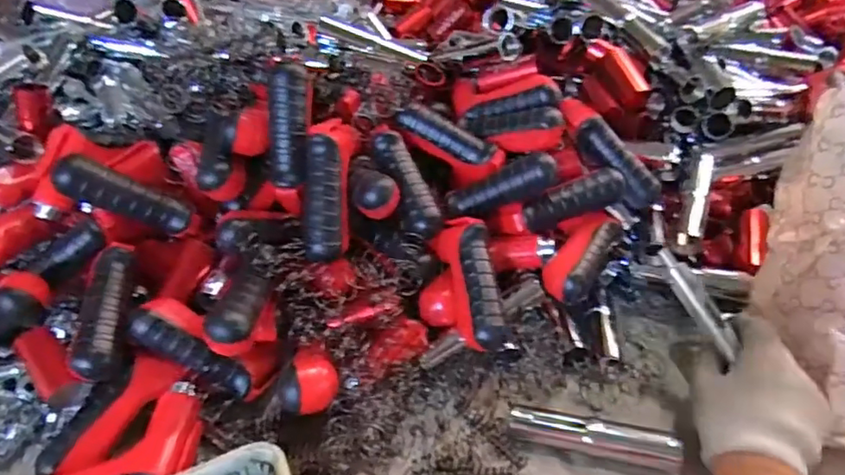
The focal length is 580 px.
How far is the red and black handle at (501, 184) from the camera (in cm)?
52.7
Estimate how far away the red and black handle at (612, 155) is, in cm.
56.4
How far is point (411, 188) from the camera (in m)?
0.513
